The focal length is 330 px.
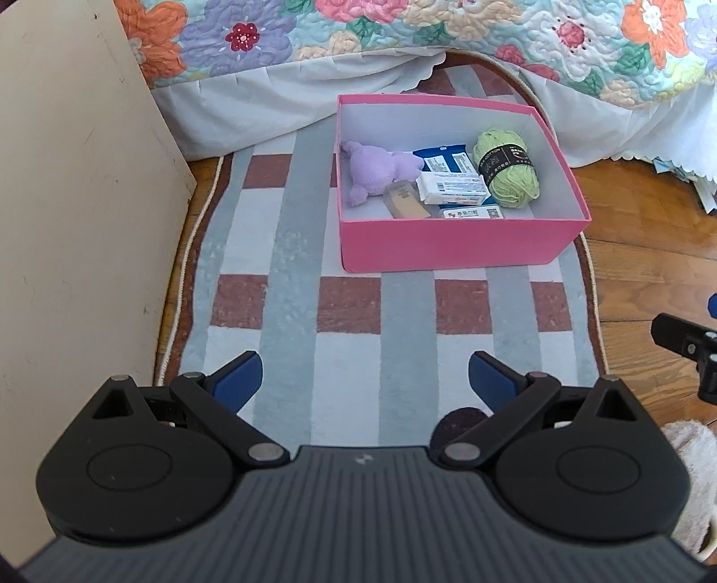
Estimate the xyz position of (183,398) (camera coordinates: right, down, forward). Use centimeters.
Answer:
(-4.8, 3.1, 7.8)

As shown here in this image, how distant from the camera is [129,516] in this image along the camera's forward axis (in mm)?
36

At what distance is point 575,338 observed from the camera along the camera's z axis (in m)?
0.360

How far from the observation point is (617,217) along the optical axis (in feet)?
1.461

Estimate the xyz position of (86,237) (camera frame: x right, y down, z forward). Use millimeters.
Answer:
(-235, -39, 213)

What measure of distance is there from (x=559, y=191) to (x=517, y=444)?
15.39 inches

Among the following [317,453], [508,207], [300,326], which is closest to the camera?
[317,453]

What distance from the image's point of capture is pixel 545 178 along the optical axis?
1.243 feet

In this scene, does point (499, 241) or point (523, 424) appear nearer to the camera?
point (523, 424)

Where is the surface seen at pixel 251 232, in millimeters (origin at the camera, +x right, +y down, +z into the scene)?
(-141, -63, 409)

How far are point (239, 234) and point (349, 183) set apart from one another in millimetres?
159

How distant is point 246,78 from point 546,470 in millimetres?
508

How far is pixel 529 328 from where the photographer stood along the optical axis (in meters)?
0.365

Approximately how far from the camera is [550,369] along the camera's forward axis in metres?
0.347

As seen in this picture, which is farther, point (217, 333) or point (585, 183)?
point (585, 183)

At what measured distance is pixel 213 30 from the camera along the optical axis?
0.304 m

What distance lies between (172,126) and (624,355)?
720mm

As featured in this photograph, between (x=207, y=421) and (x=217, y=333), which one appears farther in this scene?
(x=217, y=333)

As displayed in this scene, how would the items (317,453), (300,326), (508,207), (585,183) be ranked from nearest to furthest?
(317,453)
(300,326)
(508,207)
(585,183)

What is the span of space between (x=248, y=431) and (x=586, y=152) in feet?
1.976

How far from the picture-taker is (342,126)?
422mm

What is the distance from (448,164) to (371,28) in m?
0.229

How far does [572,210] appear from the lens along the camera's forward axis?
1.095 ft
